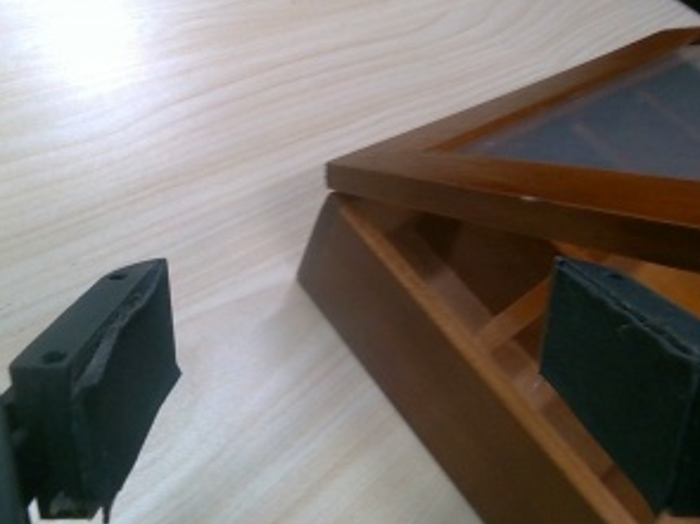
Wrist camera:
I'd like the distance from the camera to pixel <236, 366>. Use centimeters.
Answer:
About 18.4 centimeters.
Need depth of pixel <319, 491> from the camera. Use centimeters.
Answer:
About 16.9 centimeters from the camera.
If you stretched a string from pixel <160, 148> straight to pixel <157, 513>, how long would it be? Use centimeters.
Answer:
Estimated: 15.2 centimeters.
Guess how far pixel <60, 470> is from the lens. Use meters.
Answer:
0.060 meters, roughly.
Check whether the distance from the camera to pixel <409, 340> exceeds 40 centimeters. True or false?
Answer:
False.
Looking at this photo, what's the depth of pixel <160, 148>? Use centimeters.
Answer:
It's about 22.9 centimeters away.
